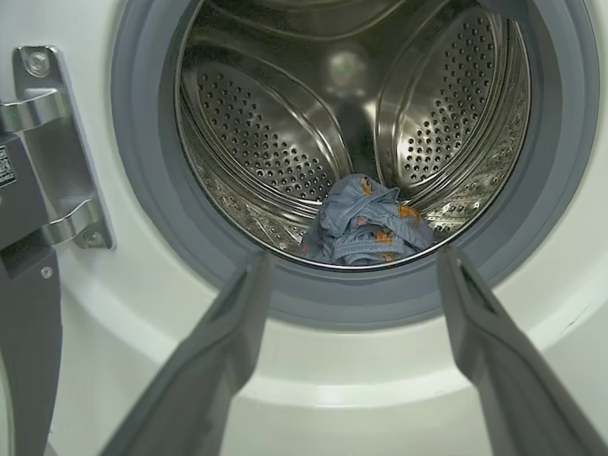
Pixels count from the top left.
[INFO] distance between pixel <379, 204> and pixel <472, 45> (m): 0.229
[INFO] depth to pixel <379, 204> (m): 0.441
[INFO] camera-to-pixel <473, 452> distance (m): 0.411
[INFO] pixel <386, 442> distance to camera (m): 0.398
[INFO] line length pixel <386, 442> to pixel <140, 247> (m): 0.286
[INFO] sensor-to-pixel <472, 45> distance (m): 0.453
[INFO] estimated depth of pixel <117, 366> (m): 0.336
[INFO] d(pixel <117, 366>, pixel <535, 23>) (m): 0.377
